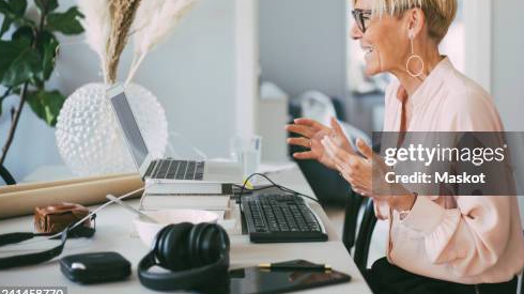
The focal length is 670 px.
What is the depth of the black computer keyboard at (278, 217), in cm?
148.5
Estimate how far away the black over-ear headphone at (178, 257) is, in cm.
104.9
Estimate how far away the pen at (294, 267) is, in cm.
113.4
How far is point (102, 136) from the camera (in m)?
2.092
